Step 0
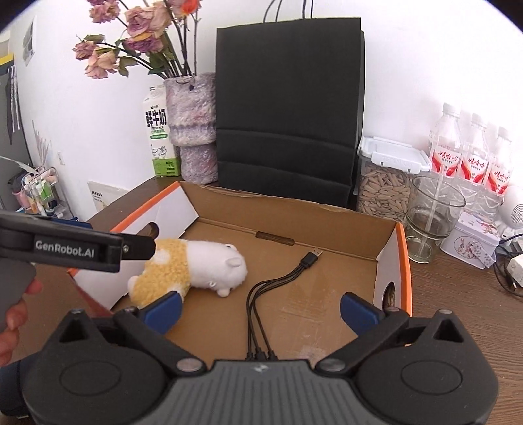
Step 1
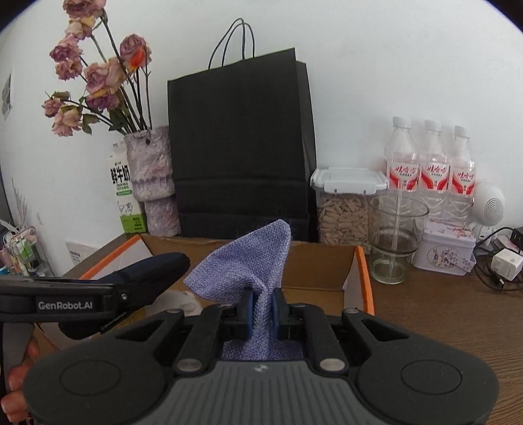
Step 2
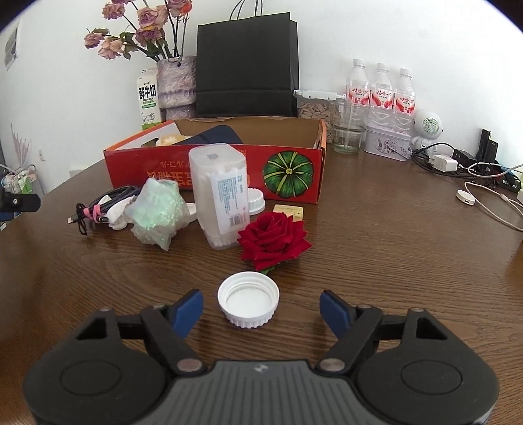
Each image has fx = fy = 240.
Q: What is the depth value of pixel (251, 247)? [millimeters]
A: about 192 millimeters
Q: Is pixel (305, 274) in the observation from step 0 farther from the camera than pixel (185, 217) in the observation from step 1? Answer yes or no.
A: no
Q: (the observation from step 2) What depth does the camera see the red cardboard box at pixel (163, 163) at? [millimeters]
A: about 298 millimeters
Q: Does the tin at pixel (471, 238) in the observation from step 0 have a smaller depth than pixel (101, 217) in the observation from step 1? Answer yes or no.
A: yes
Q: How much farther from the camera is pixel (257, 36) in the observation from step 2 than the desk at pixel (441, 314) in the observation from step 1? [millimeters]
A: 188 millimeters
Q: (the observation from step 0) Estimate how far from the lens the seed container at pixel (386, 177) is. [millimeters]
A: about 330 millimeters
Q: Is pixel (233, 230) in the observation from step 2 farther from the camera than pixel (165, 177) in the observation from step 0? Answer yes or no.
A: no
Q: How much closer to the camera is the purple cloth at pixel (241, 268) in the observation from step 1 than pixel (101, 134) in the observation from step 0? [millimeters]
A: 607 millimeters
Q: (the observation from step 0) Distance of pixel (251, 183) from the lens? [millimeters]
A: about 450 millimeters
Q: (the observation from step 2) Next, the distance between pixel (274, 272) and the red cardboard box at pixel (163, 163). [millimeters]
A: about 214 millimeters
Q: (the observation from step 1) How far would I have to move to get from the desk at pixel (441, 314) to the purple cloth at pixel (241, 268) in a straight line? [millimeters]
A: about 262 millimeters
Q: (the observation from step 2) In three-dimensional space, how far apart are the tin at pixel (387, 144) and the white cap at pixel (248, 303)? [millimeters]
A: about 485 millimeters
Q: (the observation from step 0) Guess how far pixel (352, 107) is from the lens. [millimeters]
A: about 286 millimeters
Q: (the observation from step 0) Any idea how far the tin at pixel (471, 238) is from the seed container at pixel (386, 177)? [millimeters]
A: about 176 millimeters
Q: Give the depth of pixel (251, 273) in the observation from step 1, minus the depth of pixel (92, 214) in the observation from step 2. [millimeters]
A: -98 millimeters
